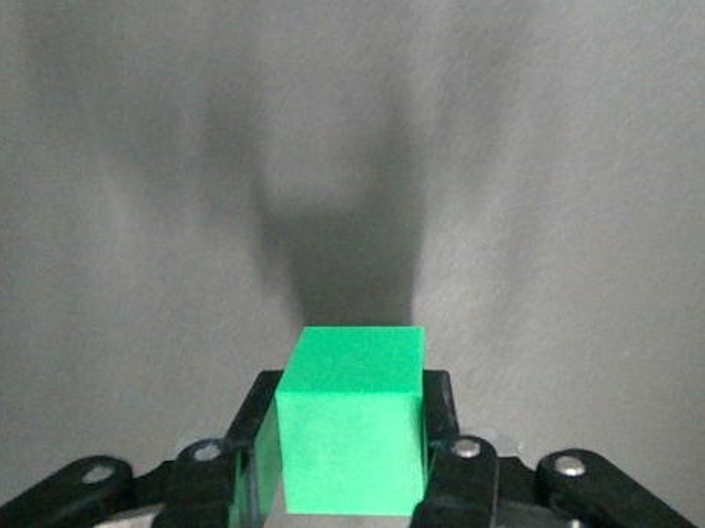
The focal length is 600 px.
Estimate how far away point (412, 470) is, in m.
0.14
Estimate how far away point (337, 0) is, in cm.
16.9
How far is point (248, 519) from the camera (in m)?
0.12
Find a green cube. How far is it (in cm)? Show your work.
Location: (350, 421)
Edges: (350, 327), (350, 513)
Span in pixels = 513 − 327 = 186 px
Actual span ≈ 4.7 cm
Distance from the camera = focal length × actual span ÷ span in pixels = 600 × 4.7 ÷ 186 = 15.2 cm
